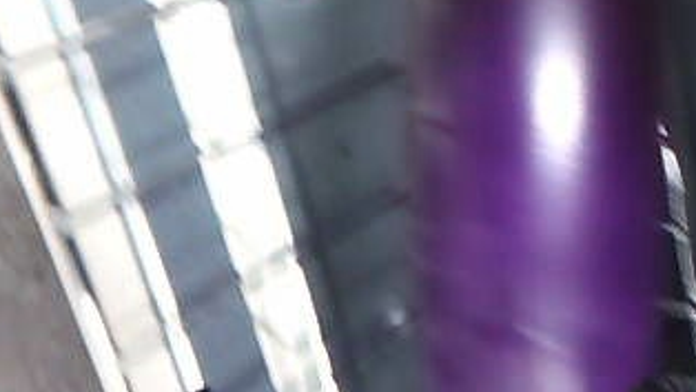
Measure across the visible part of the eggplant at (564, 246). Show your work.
True size: about 3.8 cm
Edge pixels: (420, 246), (661, 246)
Apparent size = 661 - 420 = 241 px
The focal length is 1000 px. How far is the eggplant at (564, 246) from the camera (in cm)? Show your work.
Depth = focal length * true size / apparent size = 1000 * 3.8 / 241 = 15.8 cm
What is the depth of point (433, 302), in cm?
16.5
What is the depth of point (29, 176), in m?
0.213
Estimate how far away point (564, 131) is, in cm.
14.7
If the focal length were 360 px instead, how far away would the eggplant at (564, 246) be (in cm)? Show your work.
Depth = focal length * true size / apparent size = 360 * 3.8 / 241 = 5.7 cm
